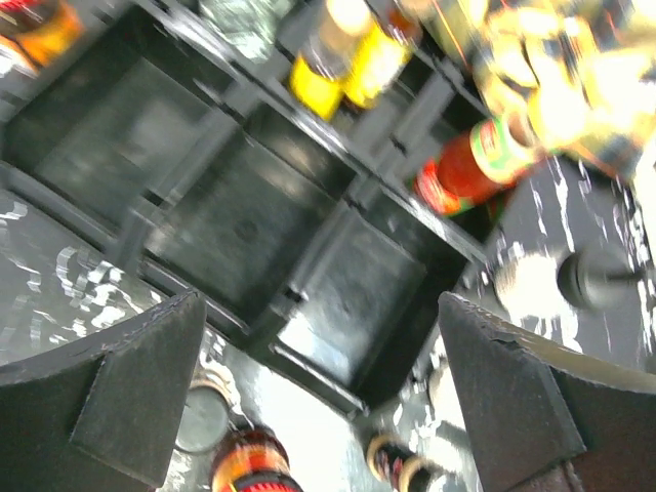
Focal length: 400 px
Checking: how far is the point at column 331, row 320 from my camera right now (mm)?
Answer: Approximately 381 mm.
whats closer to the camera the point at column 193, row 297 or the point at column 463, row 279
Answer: the point at column 193, row 297
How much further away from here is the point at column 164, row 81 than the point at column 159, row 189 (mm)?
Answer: By about 89 mm.
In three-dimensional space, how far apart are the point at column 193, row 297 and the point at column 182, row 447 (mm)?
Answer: 154 mm or so.
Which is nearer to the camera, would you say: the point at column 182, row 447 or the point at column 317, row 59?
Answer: It's the point at column 182, row 447.
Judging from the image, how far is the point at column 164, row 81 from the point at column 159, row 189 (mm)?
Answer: They're about 150 mm apart.
